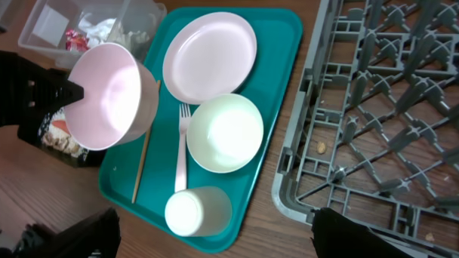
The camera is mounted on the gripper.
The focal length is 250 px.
Splitting the photo down the middle, which half would be wrong to throw away if the thin wooden stick at pixel x=133, y=200 is needed, right or left? Return JSON.
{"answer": "left"}
Which vertical rule-of-thirds line is the thin wooden stick at pixel x=133, y=200 farther from: left or right? Return JSON.
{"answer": "right"}
